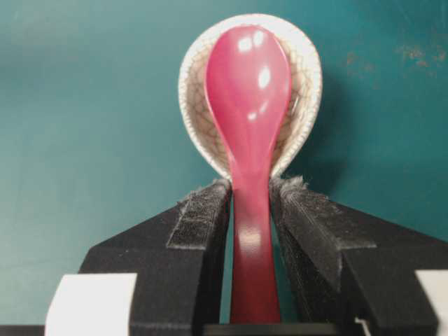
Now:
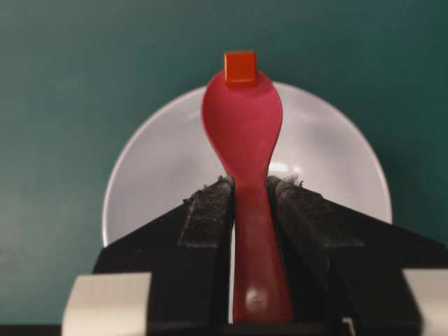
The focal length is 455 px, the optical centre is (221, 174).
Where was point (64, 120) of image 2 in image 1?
out of view
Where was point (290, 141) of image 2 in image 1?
out of view
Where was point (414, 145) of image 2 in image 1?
out of view
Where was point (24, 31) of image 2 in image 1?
out of view
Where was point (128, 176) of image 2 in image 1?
out of view
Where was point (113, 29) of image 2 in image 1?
out of view
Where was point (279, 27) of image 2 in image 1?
out of view
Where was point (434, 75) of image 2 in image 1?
out of view
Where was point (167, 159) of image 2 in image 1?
out of view
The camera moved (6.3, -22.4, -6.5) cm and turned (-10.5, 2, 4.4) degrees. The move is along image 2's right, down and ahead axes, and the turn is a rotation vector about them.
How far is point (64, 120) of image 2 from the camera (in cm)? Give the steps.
Same point in image 1: out of view, so can't triangulate
Depth ≈ 35.0 cm
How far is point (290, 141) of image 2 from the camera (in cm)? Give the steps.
Same point in image 1: out of view, so can't triangulate
Depth ≈ 28.6 cm
